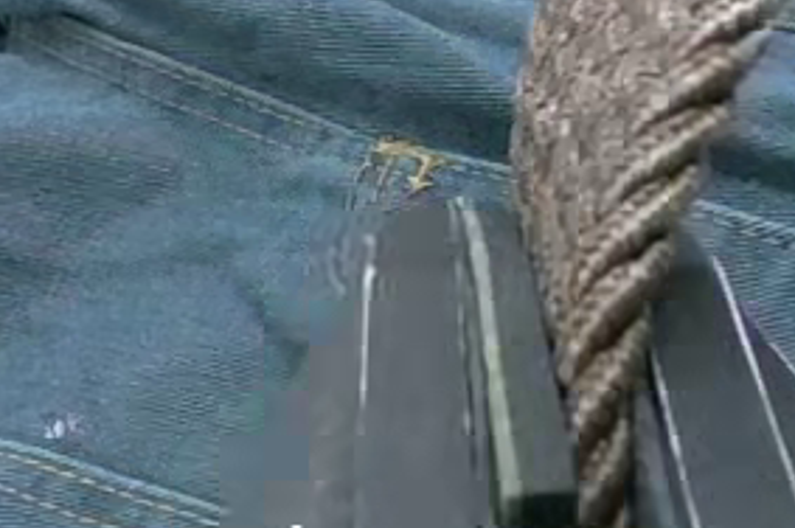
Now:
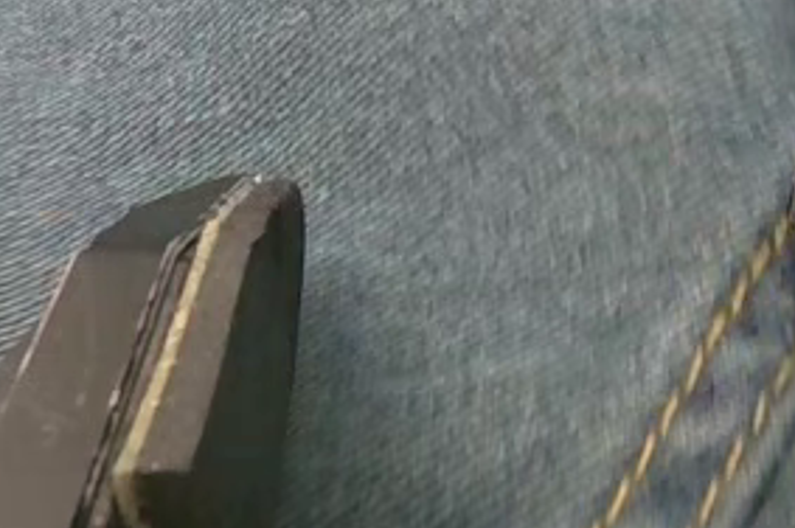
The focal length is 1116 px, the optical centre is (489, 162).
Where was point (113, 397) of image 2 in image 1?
on the gripper
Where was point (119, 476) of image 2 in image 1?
on the gripper
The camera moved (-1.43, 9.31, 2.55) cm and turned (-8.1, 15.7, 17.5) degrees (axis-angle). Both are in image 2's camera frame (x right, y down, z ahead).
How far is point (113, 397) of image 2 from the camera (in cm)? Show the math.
In image 1: it moves with the camera, so can't triangulate
Estimated depth ~ 6.3 cm
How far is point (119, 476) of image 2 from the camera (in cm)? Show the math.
In image 1: it moves with the camera, so can't triangulate
Estimated depth ~ 6.0 cm
